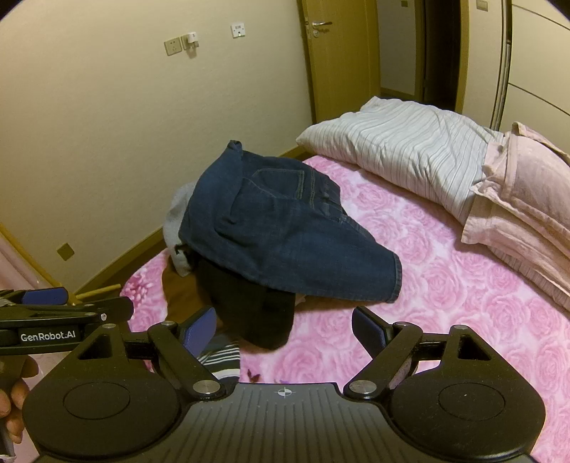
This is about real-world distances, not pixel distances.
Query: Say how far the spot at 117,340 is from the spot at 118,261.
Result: Roughly 67.1in.
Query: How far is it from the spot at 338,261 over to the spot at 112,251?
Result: Roughly 57.9in.
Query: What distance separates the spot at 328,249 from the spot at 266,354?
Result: Roughly 9.8in.
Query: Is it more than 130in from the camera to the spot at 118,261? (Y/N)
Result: N.
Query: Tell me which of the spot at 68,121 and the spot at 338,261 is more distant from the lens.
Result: The spot at 68,121.
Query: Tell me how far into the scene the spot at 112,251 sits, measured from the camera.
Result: Roughly 55.5in.
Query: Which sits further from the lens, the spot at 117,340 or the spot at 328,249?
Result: The spot at 328,249.
